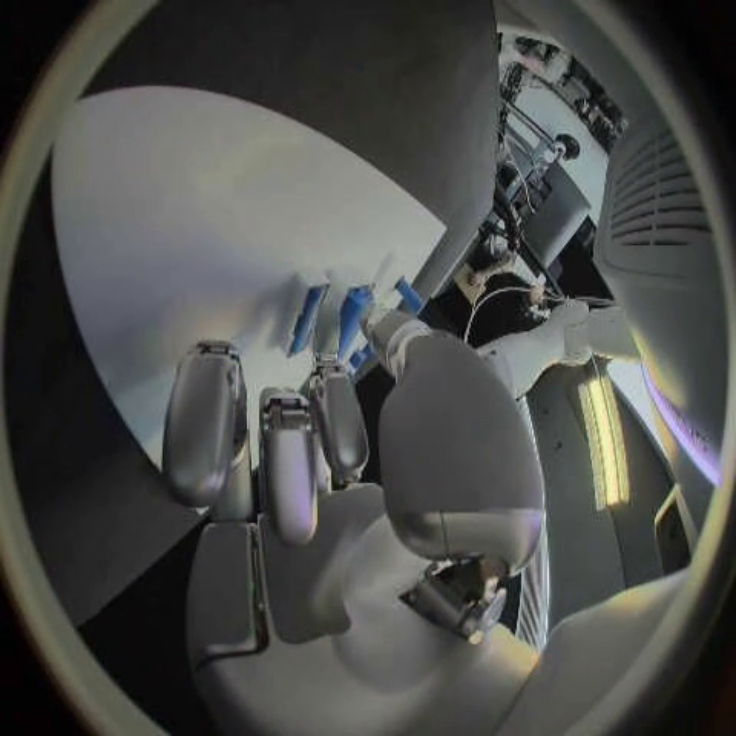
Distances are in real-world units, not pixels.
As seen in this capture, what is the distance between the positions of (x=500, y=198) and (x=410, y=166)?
2.060ft

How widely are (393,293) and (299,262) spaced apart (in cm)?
19.7

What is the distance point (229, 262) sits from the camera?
78 mm

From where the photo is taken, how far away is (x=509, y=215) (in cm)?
52.4

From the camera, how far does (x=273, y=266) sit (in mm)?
101

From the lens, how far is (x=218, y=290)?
0.082 meters

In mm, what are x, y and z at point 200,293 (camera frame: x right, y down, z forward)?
(-73, -26, 74)

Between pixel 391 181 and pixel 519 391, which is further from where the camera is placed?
pixel 519 391

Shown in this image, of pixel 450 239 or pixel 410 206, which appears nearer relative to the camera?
pixel 410 206

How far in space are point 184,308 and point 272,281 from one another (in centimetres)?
5.0

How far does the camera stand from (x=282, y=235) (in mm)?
93

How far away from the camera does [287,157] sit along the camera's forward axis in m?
0.066

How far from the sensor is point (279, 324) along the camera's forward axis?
138 millimetres

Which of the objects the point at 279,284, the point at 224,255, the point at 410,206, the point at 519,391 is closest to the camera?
the point at 224,255

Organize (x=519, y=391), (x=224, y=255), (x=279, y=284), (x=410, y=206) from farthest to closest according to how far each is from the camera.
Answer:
(x=519, y=391) > (x=410, y=206) > (x=279, y=284) > (x=224, y=255)

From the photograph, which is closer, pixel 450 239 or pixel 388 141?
pixel 388 141

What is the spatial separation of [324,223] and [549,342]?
49.6cm

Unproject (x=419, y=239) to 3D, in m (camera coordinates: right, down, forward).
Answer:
(0.071, -0.129, 0.239)

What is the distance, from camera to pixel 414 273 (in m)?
0.310

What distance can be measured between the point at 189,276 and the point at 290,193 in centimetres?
5.4

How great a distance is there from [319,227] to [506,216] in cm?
75.9

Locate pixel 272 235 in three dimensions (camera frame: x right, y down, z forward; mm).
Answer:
(-44, -51, 88)

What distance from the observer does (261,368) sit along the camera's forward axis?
0.154 meters
